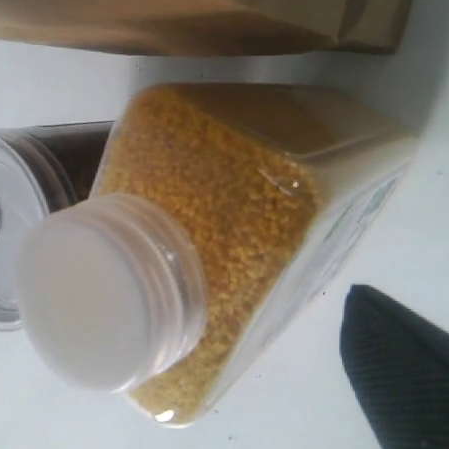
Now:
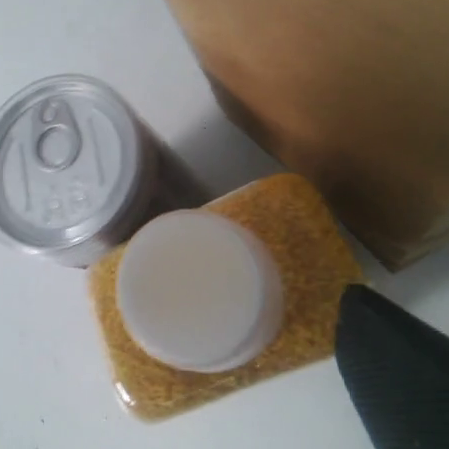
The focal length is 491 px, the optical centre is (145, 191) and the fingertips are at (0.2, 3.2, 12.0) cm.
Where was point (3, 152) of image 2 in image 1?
out of view
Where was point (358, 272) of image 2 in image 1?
[256, 150]
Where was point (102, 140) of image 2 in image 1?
[5, 180]
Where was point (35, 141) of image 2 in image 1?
out of view
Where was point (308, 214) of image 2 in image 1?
[178, 124]
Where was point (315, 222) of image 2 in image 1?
[188, 128]
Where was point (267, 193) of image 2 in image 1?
[133, 129]
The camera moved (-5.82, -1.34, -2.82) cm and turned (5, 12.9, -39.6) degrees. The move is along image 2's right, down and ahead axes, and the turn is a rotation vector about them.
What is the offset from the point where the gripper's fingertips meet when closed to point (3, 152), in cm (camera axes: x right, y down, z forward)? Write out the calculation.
Same point in image 1: out of view, so can't triangulate
Depth ≈ 20.1 cm
Right of the camera = (x - centre x) · depth / focal length = (3 - 145) · 20.1 / 491 = -5.8 cm
Down from the camera = (y - centre y) · depth / focal length = (152 - 191) · 20.1 / 491 = -1.6 cm
Offset = (right, down, depth) - fingertips = (-5.8, -1.6, 20.1) - (0.2, 3.2, 12.0) = (-6.0, -4.8, 8.1) cm
Between the fingers? no
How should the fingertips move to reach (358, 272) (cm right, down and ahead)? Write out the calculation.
Same point in image 1: (256, 150)
Lens distortion: small
Corrected for the turn = (256, 150) rotated by (-5, -12.9, 39.6) degrees = (139, 232)
Disparity in x = 139 - 358 = -219 px
Pixels from centre = 139 - 145 = -6 px
Depth = (focal length · move right - pixels from centre · move ahead) / disparity = (491 · (-5.82) - (-6) · (-2.82)) / (-219) = (-2857.62 - 16.92) / (-219) = -2874.54 / (-219) = 13.1 cm
Right of the camera = (x - centre x) · depth / focal length = (358 - 145) · 13.1 / 491 = 5.7 cm
Down from the camera = (y - centre y) · depth / focal length = (272 - 191) · 13.1 / 491 = 2.2 cm
Offset = (right, down, depth) - fingertips = (5.7, 2.2, 13.1) - (0.2, 3.2, 12.0) = (5.5, -1.0, 1.1) cm
Between the fingers? no
